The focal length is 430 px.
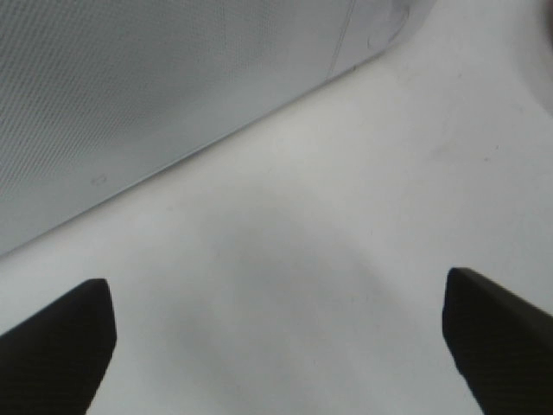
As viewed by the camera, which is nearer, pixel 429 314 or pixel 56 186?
pixel 56 186

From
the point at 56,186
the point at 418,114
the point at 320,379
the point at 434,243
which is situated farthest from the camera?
the point at 418,114

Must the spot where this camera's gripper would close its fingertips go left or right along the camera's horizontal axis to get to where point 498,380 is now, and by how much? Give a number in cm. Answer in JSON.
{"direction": "right", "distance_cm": 4.8}

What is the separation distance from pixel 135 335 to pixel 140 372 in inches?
0.86

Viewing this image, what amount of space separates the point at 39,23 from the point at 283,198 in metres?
0.199

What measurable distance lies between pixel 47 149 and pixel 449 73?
31.6cm

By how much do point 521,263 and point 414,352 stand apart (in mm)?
105

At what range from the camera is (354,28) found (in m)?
0.281

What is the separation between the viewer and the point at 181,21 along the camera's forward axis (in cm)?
18.1

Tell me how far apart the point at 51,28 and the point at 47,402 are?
117 millimetres

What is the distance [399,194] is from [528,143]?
121mm

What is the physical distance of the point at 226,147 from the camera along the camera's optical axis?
322 millimetres

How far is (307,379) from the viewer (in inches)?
10.36

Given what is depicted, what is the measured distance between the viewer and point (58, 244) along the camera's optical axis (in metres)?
0.282

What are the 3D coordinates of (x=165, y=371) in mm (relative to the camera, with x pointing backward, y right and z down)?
(-259, -66, 110)

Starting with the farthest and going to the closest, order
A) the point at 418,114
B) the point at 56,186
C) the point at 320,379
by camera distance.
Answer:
the point at 418,114
the point at 320,379
the point at 56,186

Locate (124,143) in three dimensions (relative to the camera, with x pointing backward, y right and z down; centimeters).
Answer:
(-22.3, -7.8, -2.3)

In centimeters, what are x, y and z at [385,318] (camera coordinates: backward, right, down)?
(-28.2, 7.3, 8.6)

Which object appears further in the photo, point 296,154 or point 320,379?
point 296,154

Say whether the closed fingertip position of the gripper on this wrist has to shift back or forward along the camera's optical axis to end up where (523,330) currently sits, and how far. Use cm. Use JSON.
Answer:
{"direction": "back", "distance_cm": 3.6}

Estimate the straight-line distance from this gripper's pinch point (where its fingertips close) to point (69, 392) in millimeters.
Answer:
54

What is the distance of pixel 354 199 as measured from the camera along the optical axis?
1.034ft

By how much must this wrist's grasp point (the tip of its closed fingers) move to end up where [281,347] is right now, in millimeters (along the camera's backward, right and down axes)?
(-148, 4, 68)

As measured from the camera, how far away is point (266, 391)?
0.259 m

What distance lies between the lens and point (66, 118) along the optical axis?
0.182m

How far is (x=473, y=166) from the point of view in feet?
1.099
